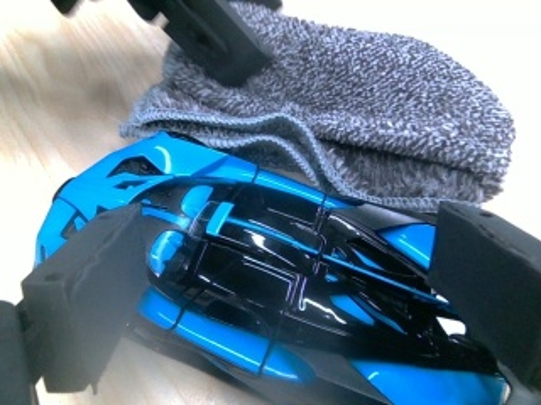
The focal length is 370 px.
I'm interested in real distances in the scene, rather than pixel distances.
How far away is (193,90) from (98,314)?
0.090 meters

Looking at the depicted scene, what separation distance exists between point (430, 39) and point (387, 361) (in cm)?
21.9

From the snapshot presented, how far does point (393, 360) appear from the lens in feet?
0.301

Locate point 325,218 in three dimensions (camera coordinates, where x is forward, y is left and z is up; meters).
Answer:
(0.111, -0.016, -0.005)

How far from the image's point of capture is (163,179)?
0.121m

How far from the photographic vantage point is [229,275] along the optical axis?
9.9cm

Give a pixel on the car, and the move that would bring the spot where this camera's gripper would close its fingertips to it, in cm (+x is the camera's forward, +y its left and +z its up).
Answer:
[261,279], offset (-1.4, 0.6, -1.4)

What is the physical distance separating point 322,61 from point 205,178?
66mm

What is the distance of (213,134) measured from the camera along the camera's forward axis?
129 millimetres

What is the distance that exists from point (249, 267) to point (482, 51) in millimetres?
224

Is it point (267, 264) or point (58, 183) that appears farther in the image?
point (58, 183)

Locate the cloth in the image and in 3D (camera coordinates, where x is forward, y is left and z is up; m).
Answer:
(379, 108), at (0.127, -0.037, 0.032)

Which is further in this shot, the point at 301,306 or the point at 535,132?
the point at 535,132

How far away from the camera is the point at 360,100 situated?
0.132 metres

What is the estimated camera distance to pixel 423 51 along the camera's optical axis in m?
0.140

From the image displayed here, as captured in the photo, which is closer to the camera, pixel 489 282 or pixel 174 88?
pixel 489 282

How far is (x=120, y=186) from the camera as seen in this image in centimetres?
12.0

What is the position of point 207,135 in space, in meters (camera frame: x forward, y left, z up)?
(0.131, 0.023, 0.024)

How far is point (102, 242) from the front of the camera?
0.222ft
